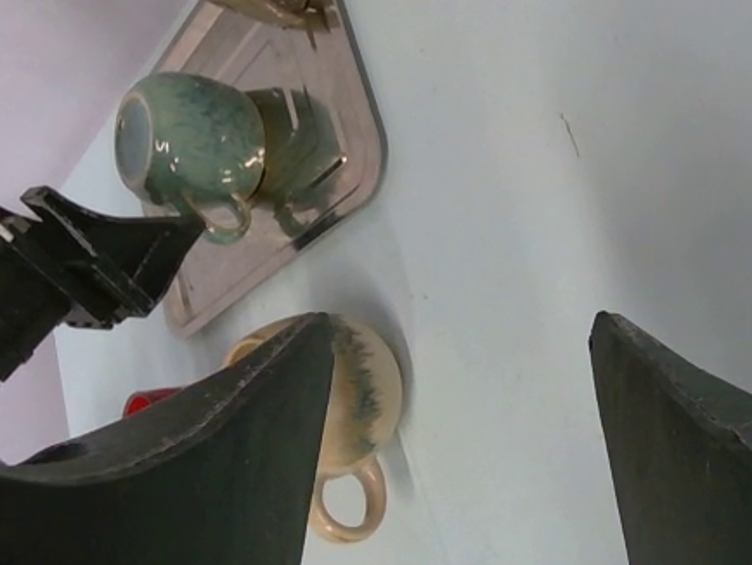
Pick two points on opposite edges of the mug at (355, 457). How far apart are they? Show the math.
Actual span ~ 12.4 cm
Endpoints: (346, 542), (370, 329)
Span in the image = sqrt((370 - 346)**2 + (542 - 329)**2) = 214 px
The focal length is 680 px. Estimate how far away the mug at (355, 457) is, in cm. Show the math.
Depth = focal length * actual span / span in the image = 680 * 12.4 / 214 = 39.4 cm
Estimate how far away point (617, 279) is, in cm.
32.7
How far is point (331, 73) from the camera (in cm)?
47.5
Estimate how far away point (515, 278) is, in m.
0.371
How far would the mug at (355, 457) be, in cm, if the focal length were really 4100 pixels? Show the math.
Depth = focal length * actual span / span in the image = 4100 * 12.4 / 214 = 237.6 cm
